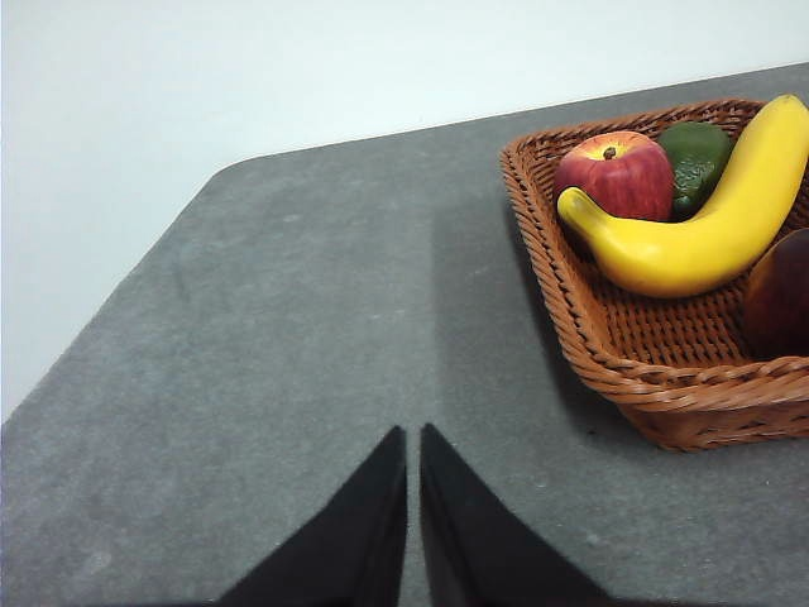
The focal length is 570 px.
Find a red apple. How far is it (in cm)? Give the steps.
Position in the image: (622, 170)
Opposite edges: (559, 165), (673, 179)
Apparent size = √((673 - 559)² + (179 - 165)²) = 115 px
True size ≈ 6.5 cm
Distance = focal length × true size / apparent size = 570 × 6.5 / 115 = 32.2 cm
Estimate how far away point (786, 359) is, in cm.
19.7
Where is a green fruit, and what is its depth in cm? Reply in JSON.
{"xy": [698, 148], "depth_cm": 35.9}
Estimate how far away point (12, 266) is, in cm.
77.4
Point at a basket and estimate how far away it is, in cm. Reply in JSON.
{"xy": [726, 392], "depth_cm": 19.4}
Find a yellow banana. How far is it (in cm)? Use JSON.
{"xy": [650, 258], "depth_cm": 28.8}
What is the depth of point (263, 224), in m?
0.55
